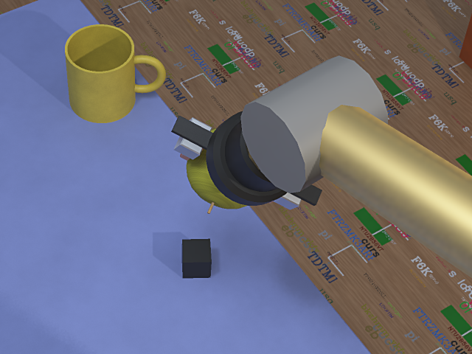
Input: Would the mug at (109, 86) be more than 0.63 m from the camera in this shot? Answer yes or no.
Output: yes
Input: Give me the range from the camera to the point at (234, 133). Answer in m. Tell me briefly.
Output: 0.86 m, roughly.
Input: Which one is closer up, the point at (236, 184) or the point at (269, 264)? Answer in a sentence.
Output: The point at (236, 184) is nearer the lens.
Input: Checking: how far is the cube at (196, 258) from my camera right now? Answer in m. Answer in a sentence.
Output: It's 1.19 m away.
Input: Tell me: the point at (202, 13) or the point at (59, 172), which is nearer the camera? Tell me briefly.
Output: The point at (59, 172).
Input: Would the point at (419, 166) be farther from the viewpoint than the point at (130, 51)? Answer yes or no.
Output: no
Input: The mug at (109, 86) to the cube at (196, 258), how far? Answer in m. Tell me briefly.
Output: Approximately 0.24 m.
